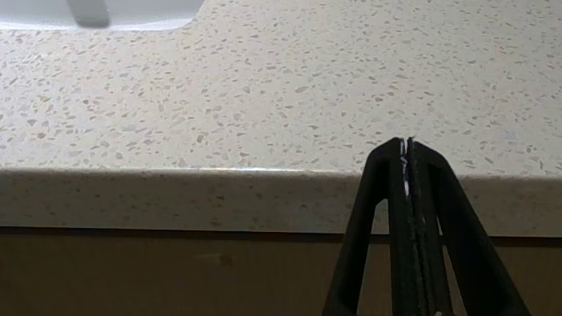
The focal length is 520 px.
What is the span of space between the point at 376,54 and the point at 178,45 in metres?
0.11

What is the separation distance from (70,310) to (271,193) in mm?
153

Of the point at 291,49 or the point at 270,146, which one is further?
the point at 291,49

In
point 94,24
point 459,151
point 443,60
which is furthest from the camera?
point 94,24

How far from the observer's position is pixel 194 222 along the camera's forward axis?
0.721ft

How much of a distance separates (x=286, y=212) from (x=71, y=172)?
0.08 m

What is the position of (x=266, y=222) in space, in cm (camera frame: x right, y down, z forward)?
(-0.5, 2.6, 21.3)

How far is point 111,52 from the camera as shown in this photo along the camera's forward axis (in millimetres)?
290

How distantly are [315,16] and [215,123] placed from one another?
0.11 meters

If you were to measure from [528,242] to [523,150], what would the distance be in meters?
0.04

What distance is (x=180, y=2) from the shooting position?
0.60 m

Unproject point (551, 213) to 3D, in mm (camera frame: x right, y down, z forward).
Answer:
(106, 21, 186)

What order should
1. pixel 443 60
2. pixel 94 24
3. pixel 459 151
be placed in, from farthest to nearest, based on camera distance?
pixel 94 24, pixel 443 60, pixel 459 151

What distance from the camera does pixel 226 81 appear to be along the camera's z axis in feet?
0.84

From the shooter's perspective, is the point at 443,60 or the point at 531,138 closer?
the point at 531,138

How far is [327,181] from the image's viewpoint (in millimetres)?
195

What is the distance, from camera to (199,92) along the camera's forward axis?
25.1 centimetres

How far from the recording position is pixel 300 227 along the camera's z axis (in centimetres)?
21.1

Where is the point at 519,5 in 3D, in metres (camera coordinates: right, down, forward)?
(0.142, -0.092, 0.291)

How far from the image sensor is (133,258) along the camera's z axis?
251 millimetres

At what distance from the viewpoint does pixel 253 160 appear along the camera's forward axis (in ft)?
0.67

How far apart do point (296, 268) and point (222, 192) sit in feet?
0.19

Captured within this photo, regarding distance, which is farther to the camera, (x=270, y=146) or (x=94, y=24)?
(x=94, y=24)
